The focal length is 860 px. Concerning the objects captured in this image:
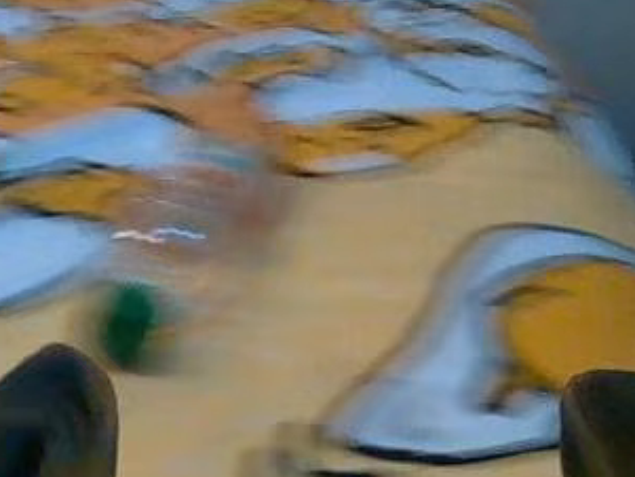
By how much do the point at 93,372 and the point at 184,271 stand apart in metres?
0.27

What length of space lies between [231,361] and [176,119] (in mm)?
268

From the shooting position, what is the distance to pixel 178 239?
357 mm

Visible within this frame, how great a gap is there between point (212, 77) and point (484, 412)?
16.48 inches

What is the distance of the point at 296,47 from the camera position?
705mm

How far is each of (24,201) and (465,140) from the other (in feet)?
0.81

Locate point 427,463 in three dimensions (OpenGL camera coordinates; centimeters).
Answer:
(3.4, -7.1, -26.7)

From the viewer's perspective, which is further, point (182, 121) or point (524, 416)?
point (182, 121)

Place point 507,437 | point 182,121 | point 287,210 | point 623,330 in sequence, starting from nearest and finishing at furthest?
1. point 507,437
2. point 623,330
3. point 287,210
4. point 182,121

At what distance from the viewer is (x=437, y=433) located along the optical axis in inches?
10.94

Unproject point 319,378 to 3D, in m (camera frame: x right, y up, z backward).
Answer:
(0.000, -0.051, -0.304)

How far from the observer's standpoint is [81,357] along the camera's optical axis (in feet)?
0.32

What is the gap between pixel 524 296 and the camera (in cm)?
34.5

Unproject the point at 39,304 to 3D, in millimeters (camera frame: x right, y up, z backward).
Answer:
(-115, -28, -348)

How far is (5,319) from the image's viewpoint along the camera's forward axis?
0.34m

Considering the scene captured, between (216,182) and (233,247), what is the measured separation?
29 millimetres

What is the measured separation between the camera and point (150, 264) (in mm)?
372

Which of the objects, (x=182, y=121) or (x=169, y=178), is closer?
(x=169, y=178)

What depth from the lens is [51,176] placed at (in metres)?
0.47

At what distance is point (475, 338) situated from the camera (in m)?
0.32

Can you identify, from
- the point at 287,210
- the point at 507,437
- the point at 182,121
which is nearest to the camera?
the point at 507,437

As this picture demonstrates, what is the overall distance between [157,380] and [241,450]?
48mm
